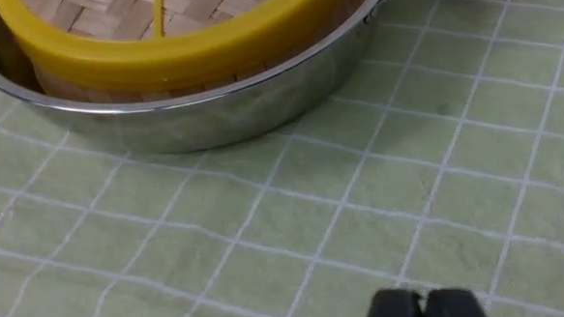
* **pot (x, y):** (x=163, y=117)
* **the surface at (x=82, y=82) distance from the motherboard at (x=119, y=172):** Motherboard not visible.
